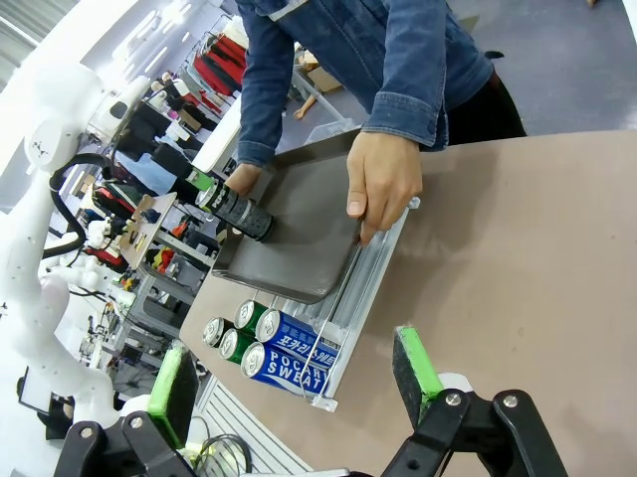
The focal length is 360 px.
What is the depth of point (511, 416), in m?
0.082
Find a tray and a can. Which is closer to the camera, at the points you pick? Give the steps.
Tray: pixel (300, 263), depth: about 55.2 cm
Can: pixel (269, 365), depth: about 46.6 cm
Comparison: 46.6 < 55.2
Closer: can
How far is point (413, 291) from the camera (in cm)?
52.3
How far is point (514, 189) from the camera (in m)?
0.474
